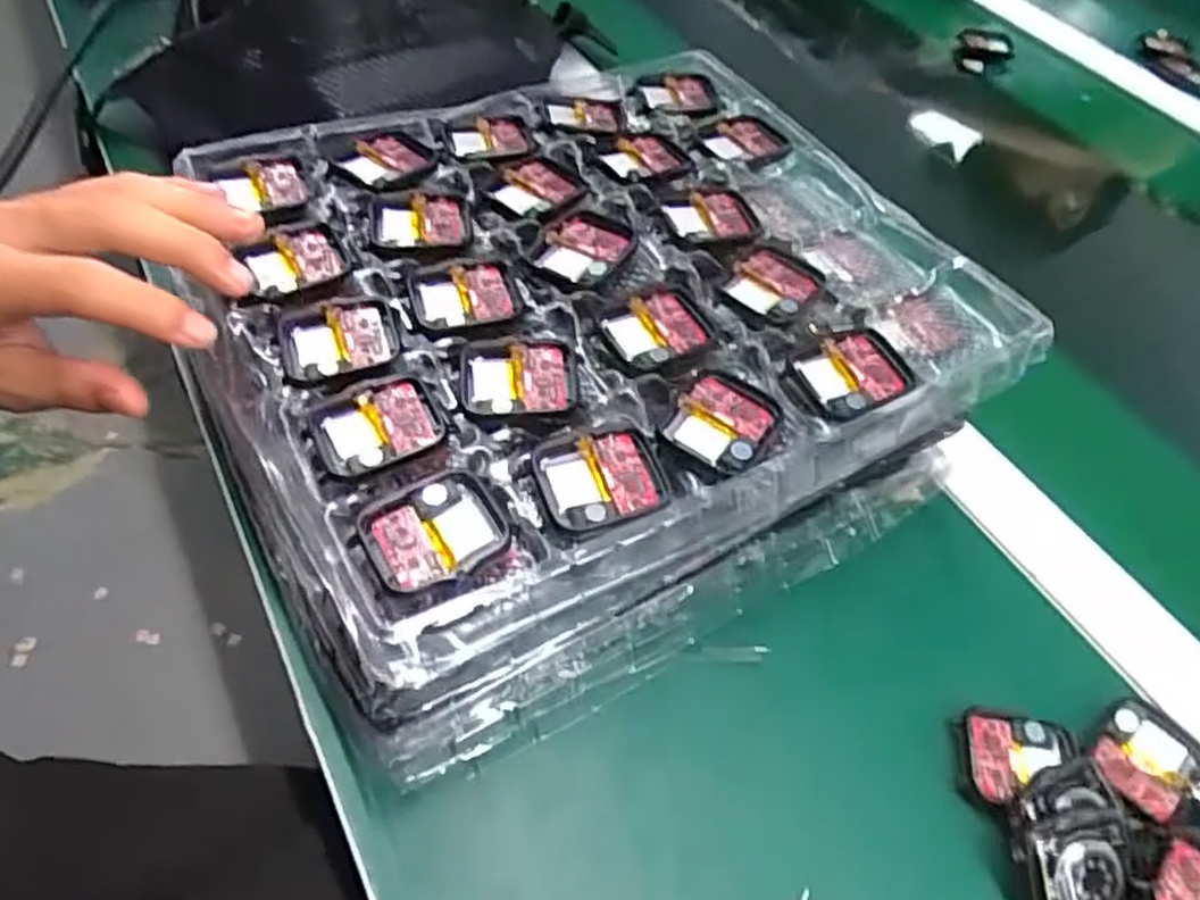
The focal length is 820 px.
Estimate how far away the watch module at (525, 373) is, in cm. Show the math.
Endpoints: (461, 379), (574, 376)
Real size ≈ 4.2 cm
Size in the image = √((574 − 461)² + (379 − 376)²) = 113 px
Depth = focal length × real size / size in the image = 820 × 4.2 / 113 = 30.5 cm
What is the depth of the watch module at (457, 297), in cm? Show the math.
Endpoints: (412, 306), (514, 287)
Real size ≈ 4.2 cm
Size in the image = √((514 − 412)² + (306 − 287)²) = 104 px
Depth = focal length × real size / size in the image = 820 × 4.2 / 104 = 33.1 cm
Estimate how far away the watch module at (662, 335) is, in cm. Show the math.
Endpoints: (608, 347), (696, 311)
Real size ≈ 3.7 cm
Size in the image = √((696 − 608)² + (347 − 311)²) = 95 px
Depth = focal length × real size / size in the image = 820 × 3.7 / 95 = 31.9 cm
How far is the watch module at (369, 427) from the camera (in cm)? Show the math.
Endpoints: (317, 449), (432, 403)
Real size ≈ 4.3 cm
Size in the image = √((432 − 317)² + (449 − 403)²) = 124 px
Depth = focal length × real size / size in the image = 820 × 4.3 / 124 = 28.4 cm
